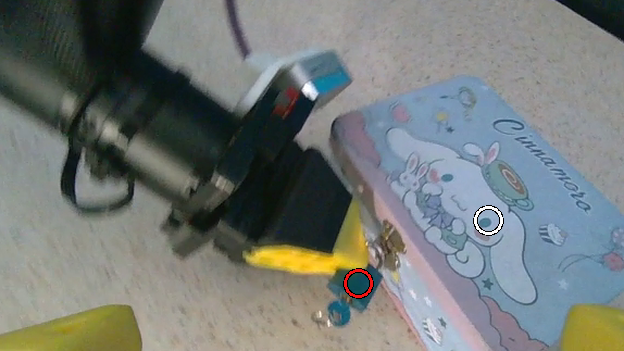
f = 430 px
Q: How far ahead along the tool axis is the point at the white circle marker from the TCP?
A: 13.5 cm.
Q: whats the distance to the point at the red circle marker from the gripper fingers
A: 14.1 cm.
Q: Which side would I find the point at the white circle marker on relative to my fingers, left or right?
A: Right.
